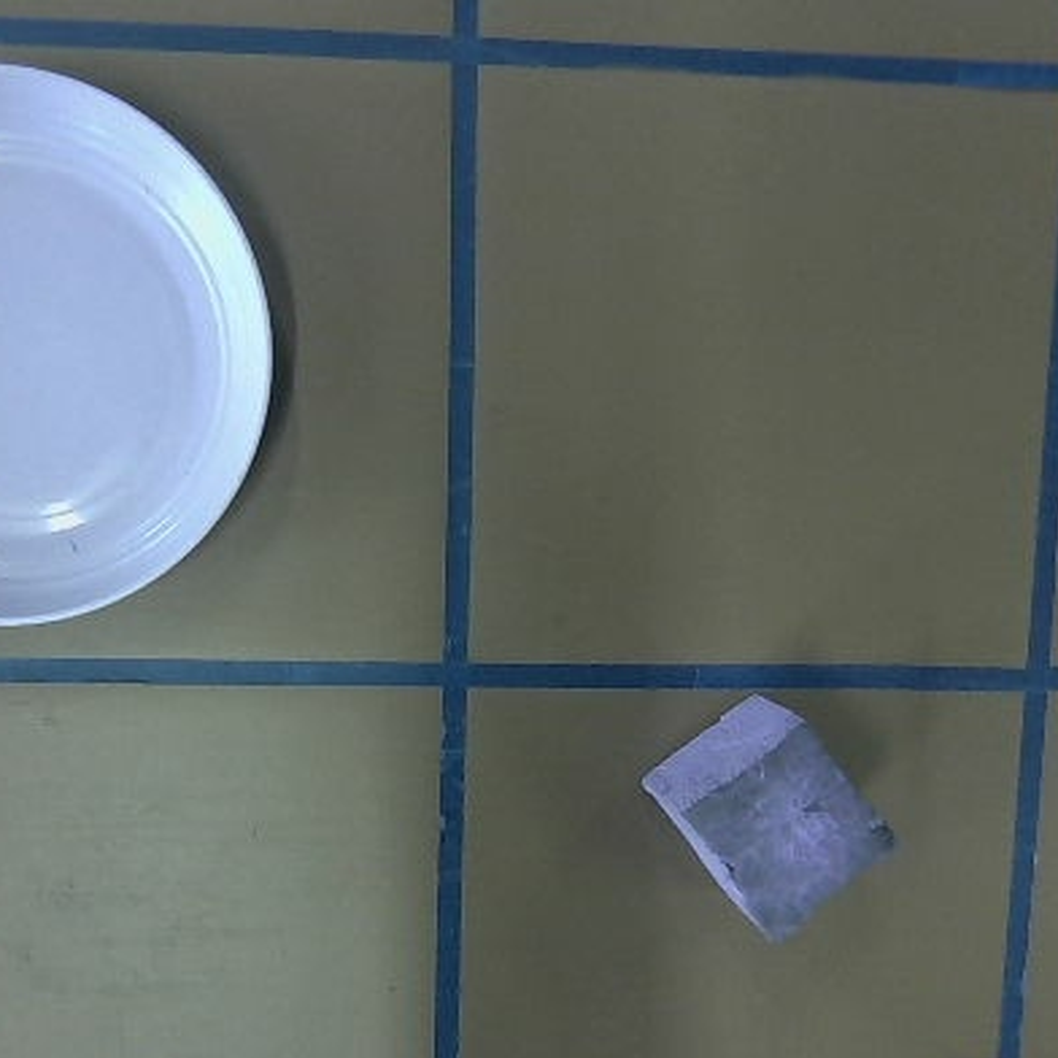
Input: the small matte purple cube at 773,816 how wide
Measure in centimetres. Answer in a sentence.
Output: The small matte purple cube at 773,816 is roughly 7.6 cm across.
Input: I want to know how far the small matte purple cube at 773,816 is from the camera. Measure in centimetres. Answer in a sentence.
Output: The small matte purple cube at 773,816 lies at roughly 45.1 cm from the camera.
